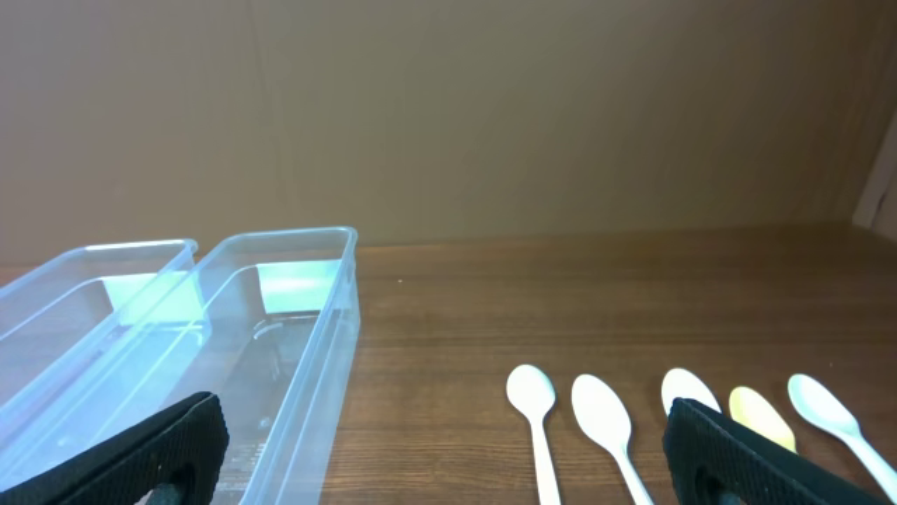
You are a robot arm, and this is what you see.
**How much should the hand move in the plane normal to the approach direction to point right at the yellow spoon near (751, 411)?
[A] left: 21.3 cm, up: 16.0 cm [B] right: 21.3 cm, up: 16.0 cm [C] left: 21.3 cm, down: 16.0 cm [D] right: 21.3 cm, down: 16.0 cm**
[D]

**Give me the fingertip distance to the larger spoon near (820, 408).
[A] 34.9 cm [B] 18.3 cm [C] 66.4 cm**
[A]

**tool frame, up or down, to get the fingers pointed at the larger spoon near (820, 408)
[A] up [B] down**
[B]

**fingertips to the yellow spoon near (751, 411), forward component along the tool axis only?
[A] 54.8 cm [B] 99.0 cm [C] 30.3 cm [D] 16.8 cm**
[D]

